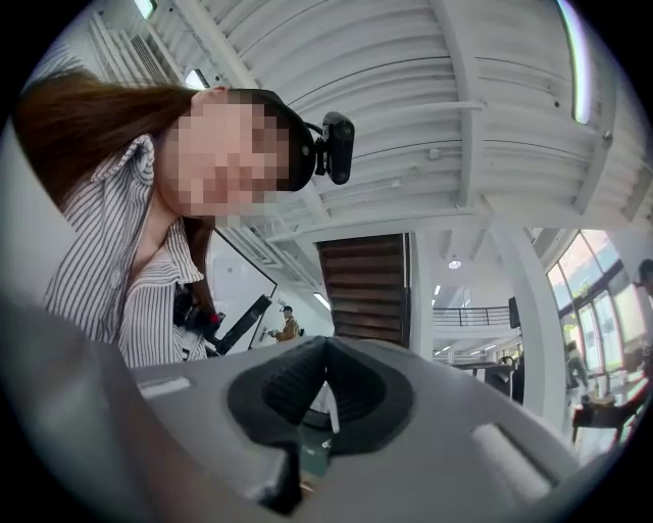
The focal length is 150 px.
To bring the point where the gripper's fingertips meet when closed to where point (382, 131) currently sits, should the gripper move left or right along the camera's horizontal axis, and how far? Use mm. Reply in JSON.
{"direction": "right", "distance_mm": 491}

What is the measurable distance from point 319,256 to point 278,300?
1846 mm

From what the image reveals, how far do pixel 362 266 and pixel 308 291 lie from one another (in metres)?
2.42

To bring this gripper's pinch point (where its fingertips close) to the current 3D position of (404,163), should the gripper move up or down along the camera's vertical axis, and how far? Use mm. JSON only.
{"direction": "up", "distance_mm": 1008}

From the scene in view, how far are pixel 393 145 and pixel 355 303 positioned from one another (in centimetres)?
228.5

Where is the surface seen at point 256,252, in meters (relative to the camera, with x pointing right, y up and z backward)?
(-1.359, 0.179, -2.822)

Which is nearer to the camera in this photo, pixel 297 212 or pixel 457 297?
pixel 297 212

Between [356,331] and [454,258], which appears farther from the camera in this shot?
[454,258]

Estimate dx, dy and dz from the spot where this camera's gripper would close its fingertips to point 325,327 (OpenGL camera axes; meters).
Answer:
(-0.042, -2.217, -5.049)

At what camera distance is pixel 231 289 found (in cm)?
97.0

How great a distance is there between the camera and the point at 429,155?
44.05 inches

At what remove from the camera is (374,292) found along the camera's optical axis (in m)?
2.35

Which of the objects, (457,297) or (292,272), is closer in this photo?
(292,272)

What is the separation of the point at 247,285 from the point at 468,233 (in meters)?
5.70

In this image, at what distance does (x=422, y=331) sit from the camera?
3.379ft

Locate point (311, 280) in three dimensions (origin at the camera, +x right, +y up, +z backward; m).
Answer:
(-0.341, -0.397, -3.335)

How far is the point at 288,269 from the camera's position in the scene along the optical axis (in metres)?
3.22

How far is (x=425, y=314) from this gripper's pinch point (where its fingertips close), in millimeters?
1327

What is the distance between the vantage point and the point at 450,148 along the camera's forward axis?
983 mm

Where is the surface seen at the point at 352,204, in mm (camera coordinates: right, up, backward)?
(313, 713, -1849)

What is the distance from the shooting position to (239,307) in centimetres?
102.1

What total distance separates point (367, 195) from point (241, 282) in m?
1.57

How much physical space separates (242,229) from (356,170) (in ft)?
6.44

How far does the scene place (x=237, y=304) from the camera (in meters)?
1.01

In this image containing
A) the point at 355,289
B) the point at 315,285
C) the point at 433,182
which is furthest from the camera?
the point at 315,285

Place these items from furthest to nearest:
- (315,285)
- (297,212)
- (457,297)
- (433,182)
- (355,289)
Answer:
(457,297) → (315,285) → (355,289) → (297,212) → (433,182)

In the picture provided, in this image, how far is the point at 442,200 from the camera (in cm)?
137.1
